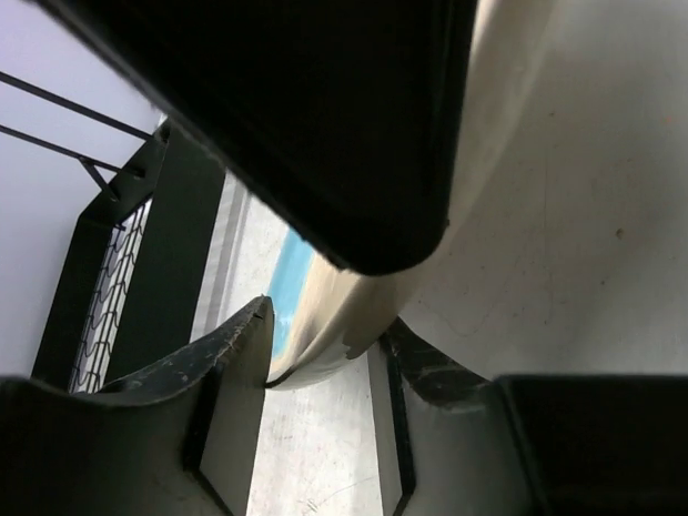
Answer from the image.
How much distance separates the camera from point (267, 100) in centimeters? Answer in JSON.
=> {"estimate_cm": 3.7}
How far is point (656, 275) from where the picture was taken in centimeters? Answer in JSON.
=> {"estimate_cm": 13.3}
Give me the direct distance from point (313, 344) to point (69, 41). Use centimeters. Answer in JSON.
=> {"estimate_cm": 77.3}
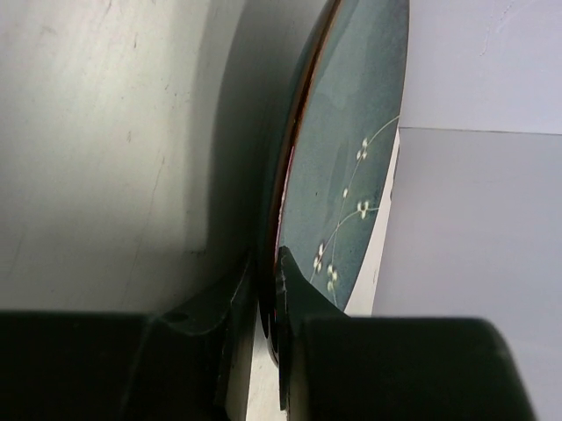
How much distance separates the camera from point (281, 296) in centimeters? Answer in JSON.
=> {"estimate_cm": 9.7}
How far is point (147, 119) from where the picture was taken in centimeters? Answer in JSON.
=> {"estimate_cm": 8.4}
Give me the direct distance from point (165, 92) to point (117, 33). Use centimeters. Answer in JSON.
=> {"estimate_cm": 1.8}
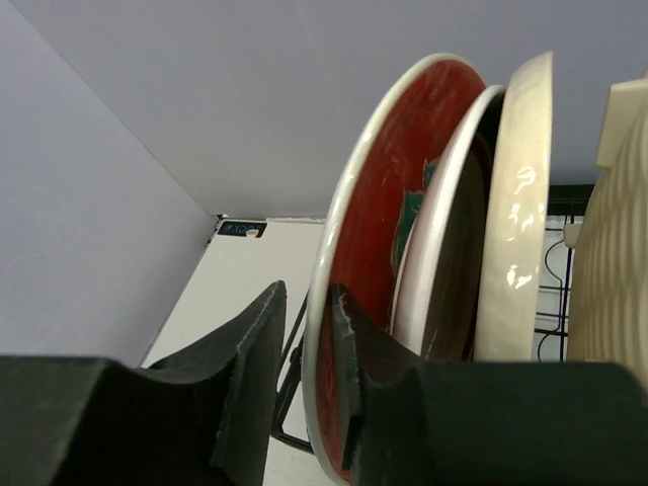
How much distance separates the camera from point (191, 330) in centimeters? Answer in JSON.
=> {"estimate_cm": 66.7}
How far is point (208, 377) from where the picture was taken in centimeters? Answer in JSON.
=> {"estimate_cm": 6.2}
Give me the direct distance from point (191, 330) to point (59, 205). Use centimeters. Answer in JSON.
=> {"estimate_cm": 27.8}
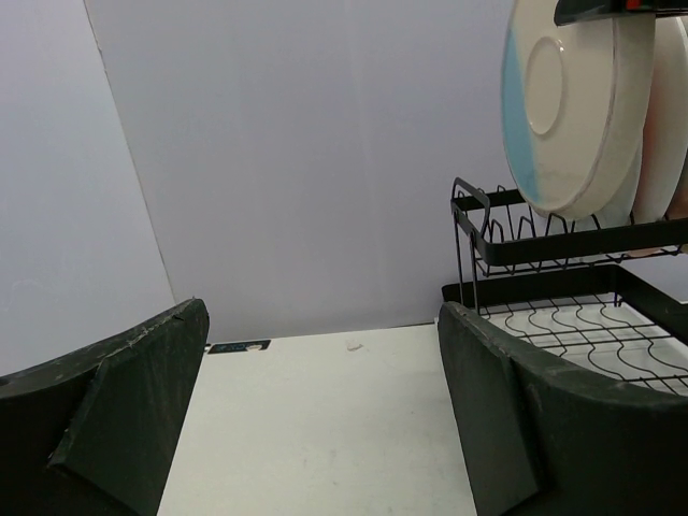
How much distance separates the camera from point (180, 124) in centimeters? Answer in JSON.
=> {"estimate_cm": 67.0}
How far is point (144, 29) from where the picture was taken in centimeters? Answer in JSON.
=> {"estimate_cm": 62.8}
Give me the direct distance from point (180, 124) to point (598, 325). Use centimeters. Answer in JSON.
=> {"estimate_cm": 70.3}
